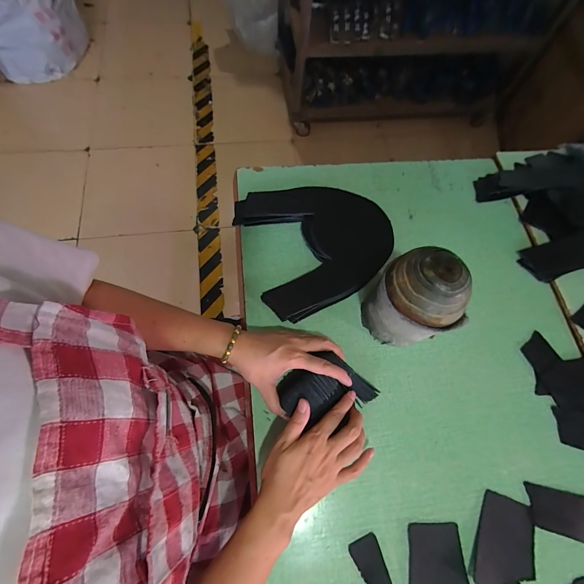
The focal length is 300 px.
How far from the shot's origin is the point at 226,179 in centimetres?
145.2

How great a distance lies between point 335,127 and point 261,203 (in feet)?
4.162

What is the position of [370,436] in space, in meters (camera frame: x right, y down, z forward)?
(0.109, 0.201, 0.413)

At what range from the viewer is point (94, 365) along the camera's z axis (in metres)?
0.213

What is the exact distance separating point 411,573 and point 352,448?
0.171 metres

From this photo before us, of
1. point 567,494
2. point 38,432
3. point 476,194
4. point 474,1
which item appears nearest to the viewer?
point 38,432

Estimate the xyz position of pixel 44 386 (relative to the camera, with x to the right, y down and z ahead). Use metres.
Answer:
(-0.151, 0.058, 0.181)

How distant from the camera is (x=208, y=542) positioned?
1.212 ft

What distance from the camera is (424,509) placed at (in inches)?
15.10

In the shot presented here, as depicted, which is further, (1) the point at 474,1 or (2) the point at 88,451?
(1) the point at 474,1

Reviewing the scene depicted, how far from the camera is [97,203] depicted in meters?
1.564

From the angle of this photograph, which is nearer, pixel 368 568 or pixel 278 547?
pixel 278 547

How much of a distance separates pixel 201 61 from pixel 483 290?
198.6cm

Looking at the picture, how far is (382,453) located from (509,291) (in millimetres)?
345

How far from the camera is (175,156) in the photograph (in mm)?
1472

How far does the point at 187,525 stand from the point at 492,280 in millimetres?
556

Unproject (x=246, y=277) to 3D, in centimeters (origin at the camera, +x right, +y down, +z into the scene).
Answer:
(-7.5, -2.3, 48.8)

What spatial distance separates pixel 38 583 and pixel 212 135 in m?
1.684

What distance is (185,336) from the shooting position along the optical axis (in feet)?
1.217

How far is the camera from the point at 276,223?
1.722ft

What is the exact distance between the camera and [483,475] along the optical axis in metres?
0.404

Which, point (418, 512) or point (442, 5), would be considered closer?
point (418, 512)

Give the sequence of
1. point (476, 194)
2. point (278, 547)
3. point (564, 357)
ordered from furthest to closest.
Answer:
point (476, 194), point (564, 357), point (278, 547)
